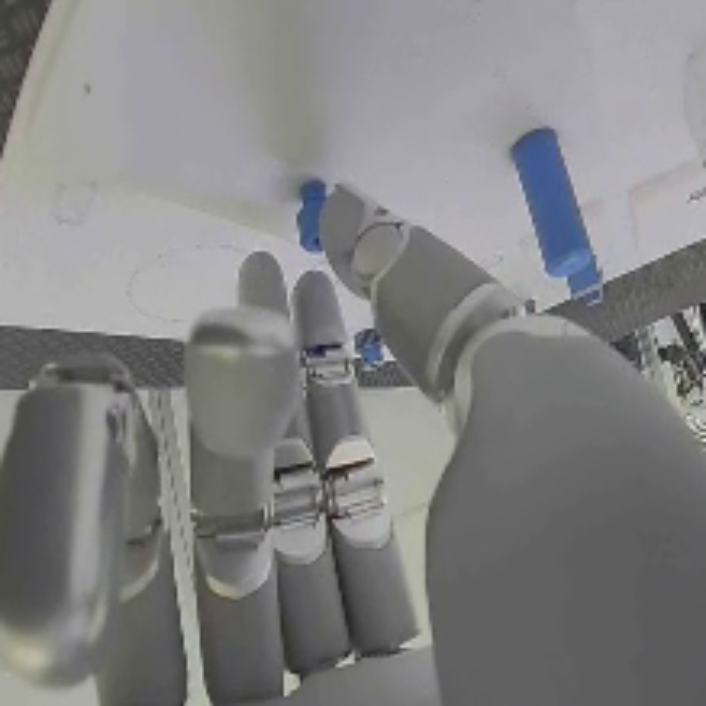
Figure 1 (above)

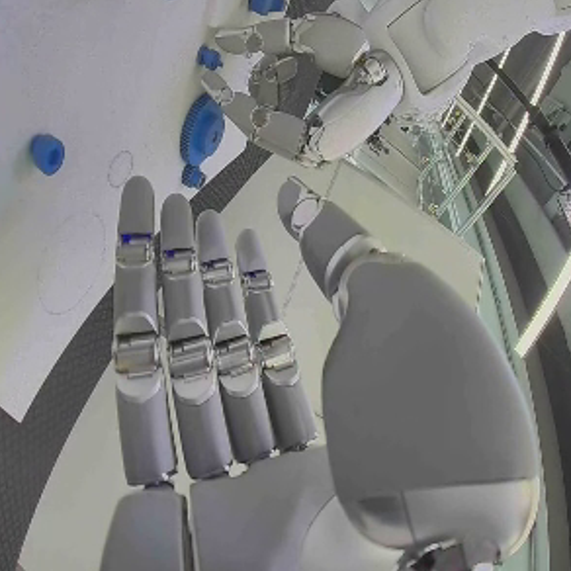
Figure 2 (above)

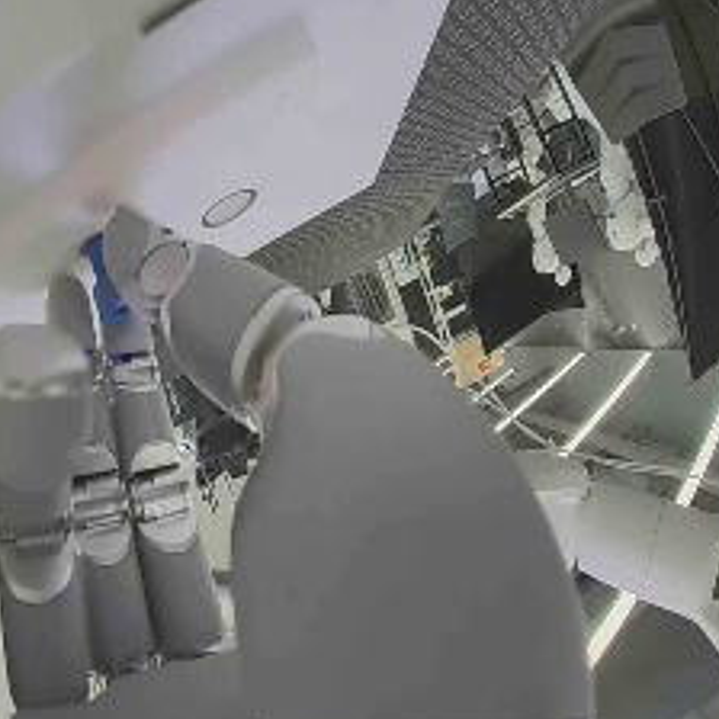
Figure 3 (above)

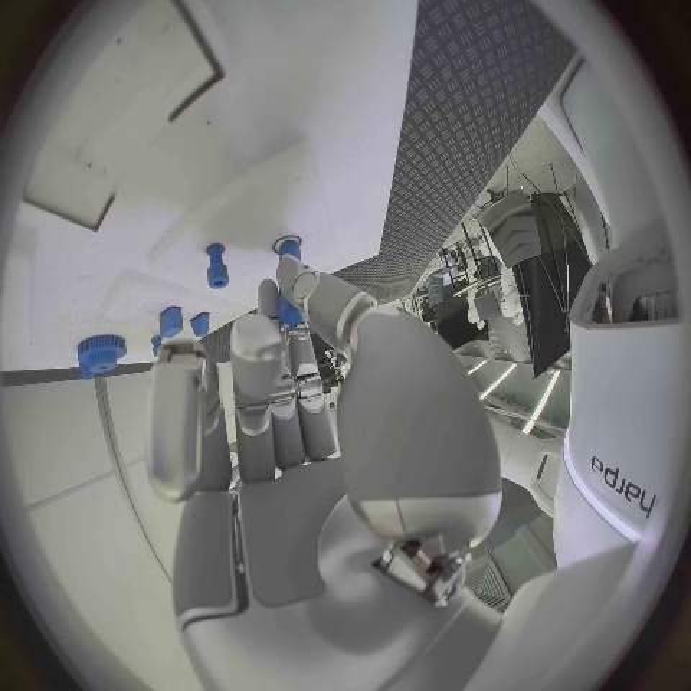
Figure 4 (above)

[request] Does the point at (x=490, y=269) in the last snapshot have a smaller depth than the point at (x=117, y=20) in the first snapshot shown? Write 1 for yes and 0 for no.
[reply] 0
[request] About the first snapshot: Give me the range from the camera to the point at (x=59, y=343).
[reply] Approx. 20.2 cm
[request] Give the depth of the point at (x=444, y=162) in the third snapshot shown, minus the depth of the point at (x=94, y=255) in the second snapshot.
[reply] 13.7 cm
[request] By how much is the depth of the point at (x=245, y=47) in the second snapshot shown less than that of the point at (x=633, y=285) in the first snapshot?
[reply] 19.8 cm
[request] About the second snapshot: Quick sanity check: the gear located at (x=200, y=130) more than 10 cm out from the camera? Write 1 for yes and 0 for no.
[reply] 1
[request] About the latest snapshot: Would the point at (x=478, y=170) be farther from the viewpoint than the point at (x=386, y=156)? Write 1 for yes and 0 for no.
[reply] 1
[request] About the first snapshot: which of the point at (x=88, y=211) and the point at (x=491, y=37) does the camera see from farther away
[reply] The point at (x=88, y=211)
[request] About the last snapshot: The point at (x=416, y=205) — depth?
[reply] Approx. 15.7 cm
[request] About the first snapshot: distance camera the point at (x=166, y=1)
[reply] Approx. 8.0 cm
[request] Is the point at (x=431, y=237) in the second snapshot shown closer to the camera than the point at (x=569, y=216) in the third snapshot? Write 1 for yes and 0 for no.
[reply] 1
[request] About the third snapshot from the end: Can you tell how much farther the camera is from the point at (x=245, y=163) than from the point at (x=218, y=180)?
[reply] Approx. 7.7 cm
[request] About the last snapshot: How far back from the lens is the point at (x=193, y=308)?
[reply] Approx. 15.7 cm
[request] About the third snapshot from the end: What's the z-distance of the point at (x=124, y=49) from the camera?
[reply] Approx. 11.6 cm
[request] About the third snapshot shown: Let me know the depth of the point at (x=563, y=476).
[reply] Approx. 48.4 cm
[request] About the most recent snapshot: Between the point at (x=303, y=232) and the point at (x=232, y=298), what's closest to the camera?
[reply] The point at (x=303, y=232)
